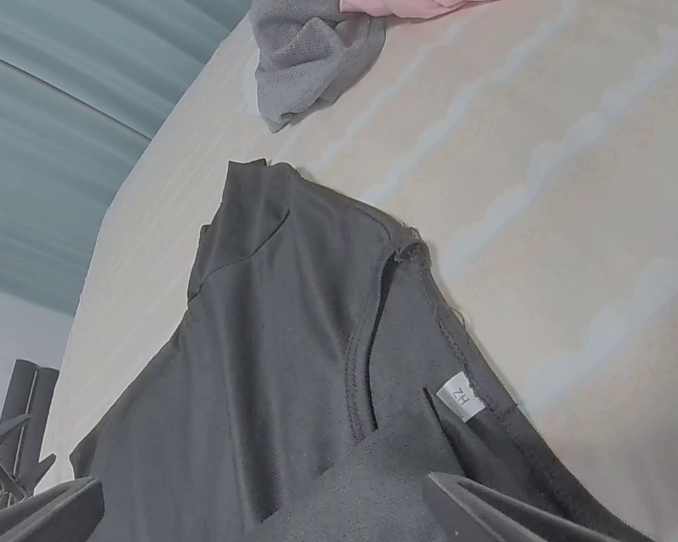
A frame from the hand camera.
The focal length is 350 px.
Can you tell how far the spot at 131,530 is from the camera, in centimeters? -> 24.2
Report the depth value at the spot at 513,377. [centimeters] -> 14.1
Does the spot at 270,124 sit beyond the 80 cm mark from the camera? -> Nope
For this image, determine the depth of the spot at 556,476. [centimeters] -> 11.0
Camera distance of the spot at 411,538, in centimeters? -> 12.0
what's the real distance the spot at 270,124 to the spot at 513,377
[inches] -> 13.7
